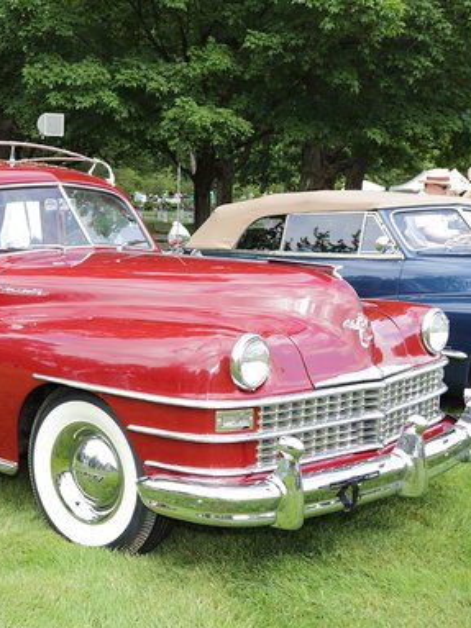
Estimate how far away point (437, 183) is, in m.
9.266
